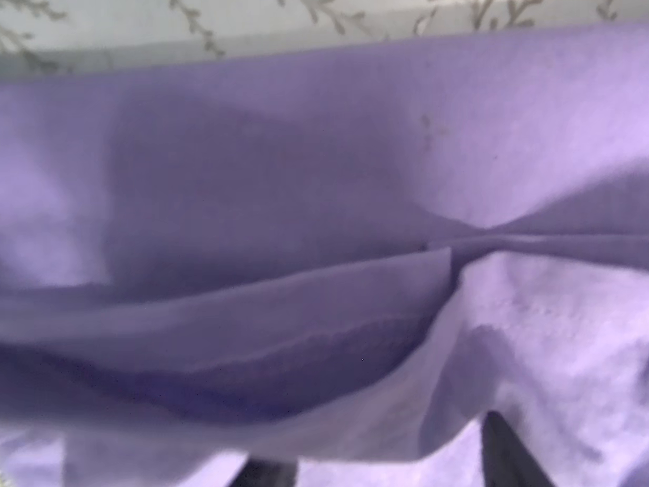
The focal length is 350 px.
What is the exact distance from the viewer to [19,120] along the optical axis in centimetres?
9.1

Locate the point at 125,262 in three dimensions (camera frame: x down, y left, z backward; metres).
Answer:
(0.004, 0.048, -0.100)

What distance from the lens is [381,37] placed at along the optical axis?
0.264 ft

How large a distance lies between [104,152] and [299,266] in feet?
0.166

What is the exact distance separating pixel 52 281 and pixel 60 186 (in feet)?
0.080

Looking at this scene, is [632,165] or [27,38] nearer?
[632,165]

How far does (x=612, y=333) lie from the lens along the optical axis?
7.7 centimetres

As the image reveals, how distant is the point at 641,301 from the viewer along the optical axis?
72 millimetres

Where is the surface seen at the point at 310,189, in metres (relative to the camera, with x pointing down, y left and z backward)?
(-0.012, 0.002, -0.087)

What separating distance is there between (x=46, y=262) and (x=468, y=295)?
0.106m

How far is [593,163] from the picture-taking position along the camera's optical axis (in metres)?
0.074

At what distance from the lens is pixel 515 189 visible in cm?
7.9

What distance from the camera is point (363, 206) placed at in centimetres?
8.6

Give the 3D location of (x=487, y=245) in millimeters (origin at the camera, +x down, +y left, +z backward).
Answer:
(0, -40, -82)

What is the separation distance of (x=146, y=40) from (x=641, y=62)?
0.112 m

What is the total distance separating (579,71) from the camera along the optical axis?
0.069 meters

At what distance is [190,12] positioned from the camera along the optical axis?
0.086 m
